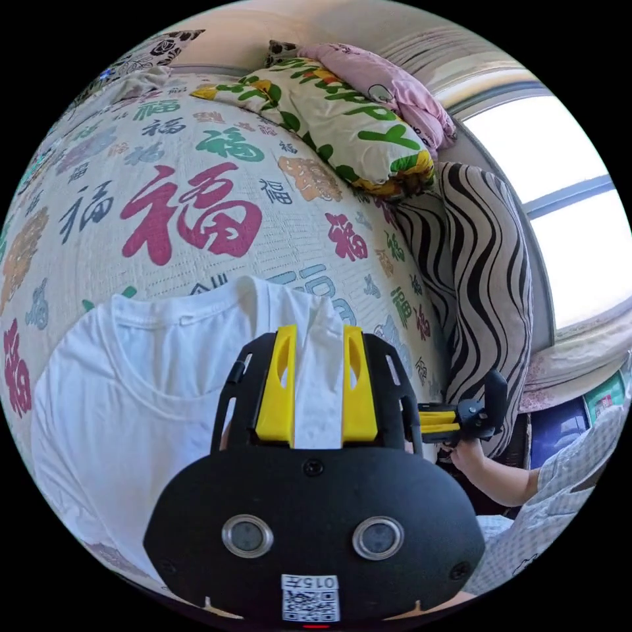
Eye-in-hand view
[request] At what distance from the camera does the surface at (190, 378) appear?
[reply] 16.2 centimetres
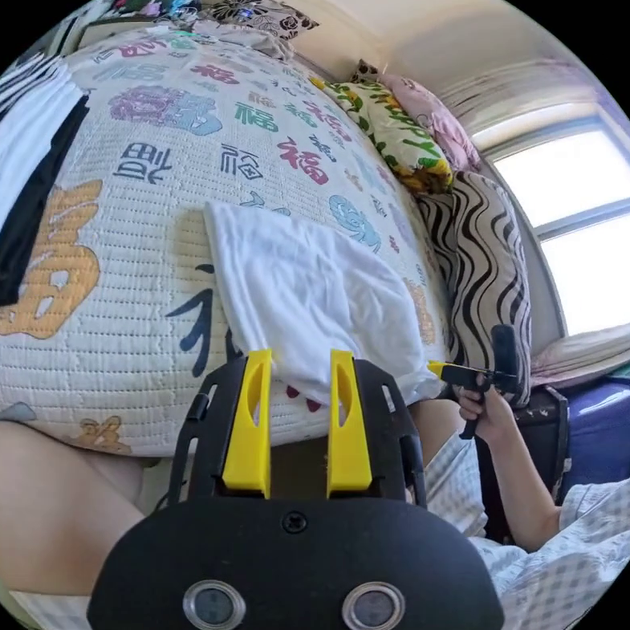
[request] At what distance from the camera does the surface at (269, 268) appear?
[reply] 22.7 centimetres
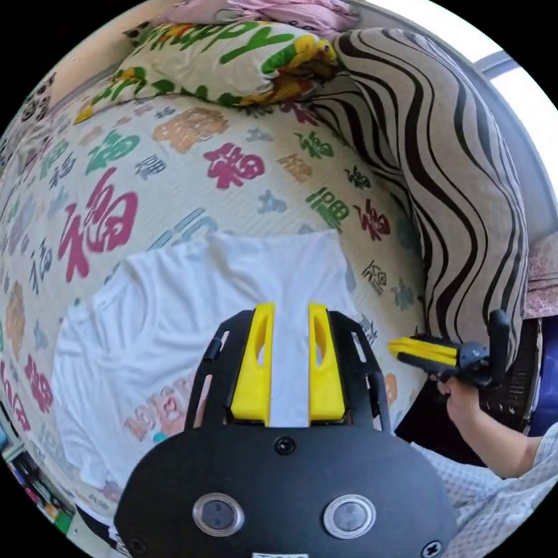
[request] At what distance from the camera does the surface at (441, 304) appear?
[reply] 32.4 centimetres
